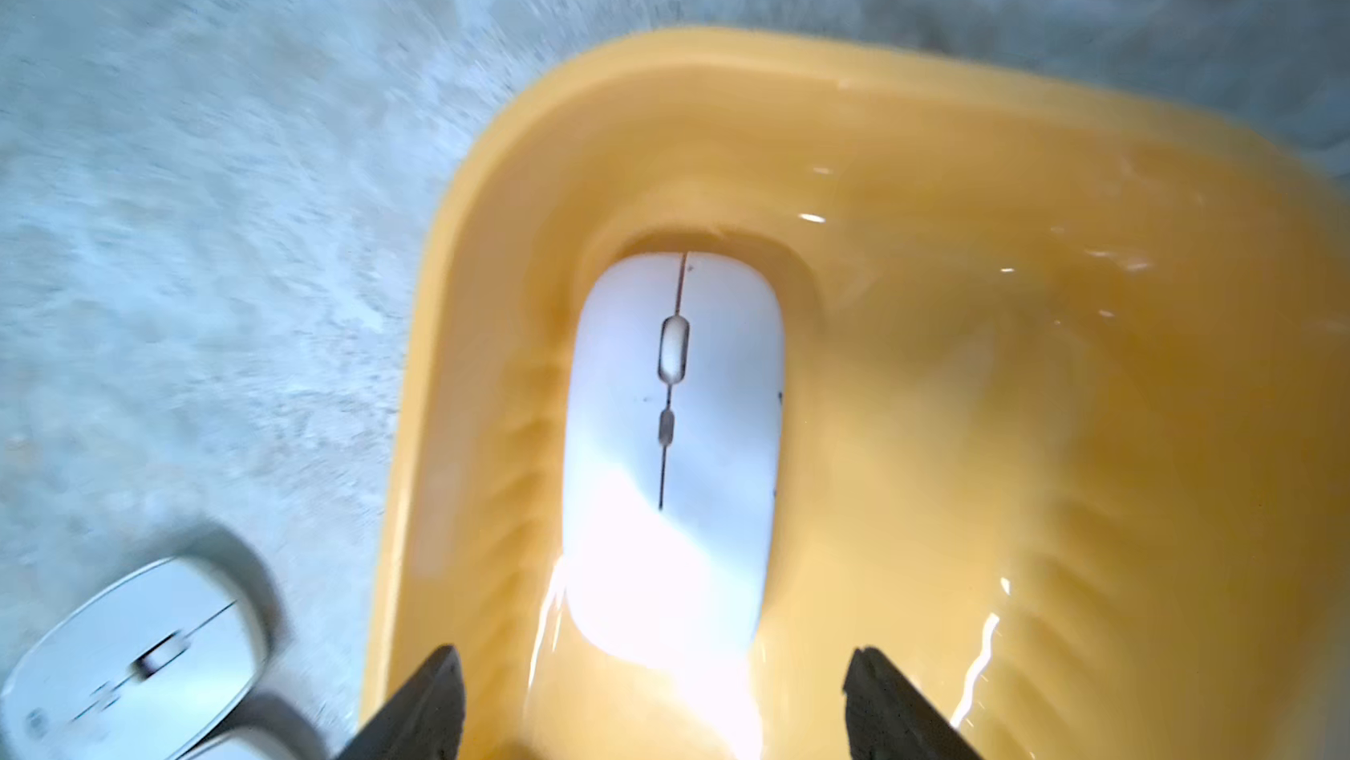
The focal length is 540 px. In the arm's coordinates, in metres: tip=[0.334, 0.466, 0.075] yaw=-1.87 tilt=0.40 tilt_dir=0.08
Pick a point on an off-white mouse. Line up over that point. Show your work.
Off-white mouse: at (671, 441)
Where the gripper would land: (672, 570)
Error right in the picture ~ 0.000 m
Error up in the picture ~ 0.031 m
Picture right, in the arm's axes = (cos(yaw), sin(yaw)) = (cos(-1.87), sin(-1.87)) = (-0.295, -0.956)
Picture up, in the arm's axes = (-sin(yaw), cos(yaw)) = (0.956, -0.295)
Move = error right * picture right + error up * picture up = 0.000 * (-0.295, -0.956) + 0.031 * (0.956, -0.295) = (0.030, -0.009) m
New position = tip + move = (0.334, 0.466) + (0.030, -0.009) = (0.364, 0.457) m
Length of the move = sqrt(0.030**2 + (-0.009)**2) = 0.031 m
Lined up before moving (within 0.02 m)? 0.031 >= 0.02, so no
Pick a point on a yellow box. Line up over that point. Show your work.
Yellow box: at (447, 317)
Where the gripper would land: (672, 570)
Error right in the picture ~ -0.041 m
Error up in the picture ~ 0.059 m
Picture right, in the arm's axes = (cos(yaw), sin(yaw)) = (cos(-1.87), sin(-1.87)) = (-0.295, -0.956)
Picture up, in the arm's axes = (-sin(yaw), cos(yaw)) = (0.956, -0.295)
Move = error right * picture right + error up * picture up = -0.041 * (-0.295, -0.956) + 0.059 * (0.956, -0.295) = (0.068, 0.022) m
New position = tip + move = (0.334, 0.466) + (0.068, 0.022) = (0.402, 0.488) m
Length of the move = sqrt(0.068**2 + 0.022**2) = 0.071 m
Lined up before moving (within 0.02 m)? 0.071 >= 0.02, so no
